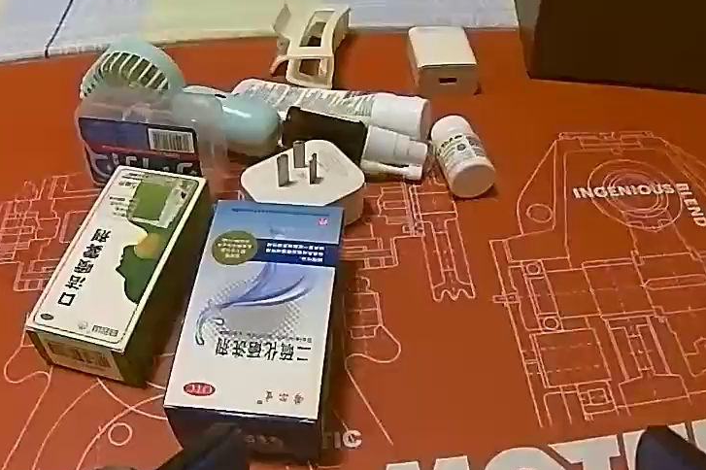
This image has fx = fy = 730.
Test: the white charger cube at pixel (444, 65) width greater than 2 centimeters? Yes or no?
Yes
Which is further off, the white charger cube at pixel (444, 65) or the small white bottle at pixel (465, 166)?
The white charger cube
